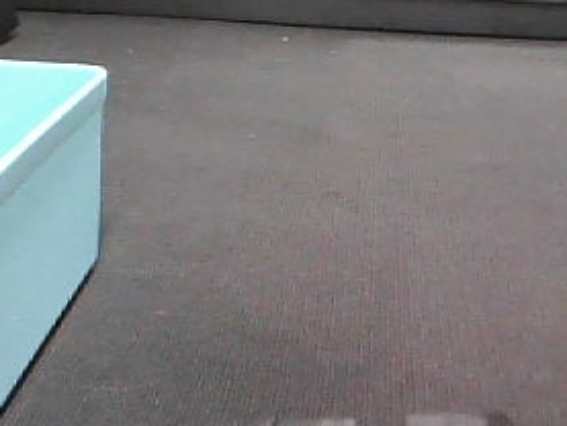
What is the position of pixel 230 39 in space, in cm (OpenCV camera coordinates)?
(-5.5, -18.2, 107.7)

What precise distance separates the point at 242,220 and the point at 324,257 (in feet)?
0.235

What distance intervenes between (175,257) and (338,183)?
0.159 metres

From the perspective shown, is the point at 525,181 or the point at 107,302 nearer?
the point at 107,302

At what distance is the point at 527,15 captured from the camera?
3.728ft

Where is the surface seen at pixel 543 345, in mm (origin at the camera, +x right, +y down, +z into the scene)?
(123, 63, 475)

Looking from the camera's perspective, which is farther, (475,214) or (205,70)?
(205,70)

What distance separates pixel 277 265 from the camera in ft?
1.824

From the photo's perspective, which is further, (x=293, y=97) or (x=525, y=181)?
(x=293, y=97)

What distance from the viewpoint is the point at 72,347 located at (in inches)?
18.45

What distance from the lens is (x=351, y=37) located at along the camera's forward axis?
110.8 cm

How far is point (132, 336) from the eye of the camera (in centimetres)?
48.0

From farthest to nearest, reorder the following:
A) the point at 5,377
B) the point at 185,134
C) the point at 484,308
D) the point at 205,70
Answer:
the point at 205,70 > the point at 185,134 > the point at 484,308 > the point at 5,377

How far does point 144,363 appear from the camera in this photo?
0.456 m

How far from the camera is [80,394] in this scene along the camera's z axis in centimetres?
43.2

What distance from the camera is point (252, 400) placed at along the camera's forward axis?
428 millimetres

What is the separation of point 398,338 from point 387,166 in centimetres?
25.5

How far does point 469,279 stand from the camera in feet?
1.782

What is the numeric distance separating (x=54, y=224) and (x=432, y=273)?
0.667 ft

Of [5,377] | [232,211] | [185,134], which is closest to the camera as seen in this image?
[5,377]

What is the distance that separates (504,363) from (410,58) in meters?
0.609

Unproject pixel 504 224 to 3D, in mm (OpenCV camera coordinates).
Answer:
(137, 7, 620)

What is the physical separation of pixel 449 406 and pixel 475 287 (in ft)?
0.400
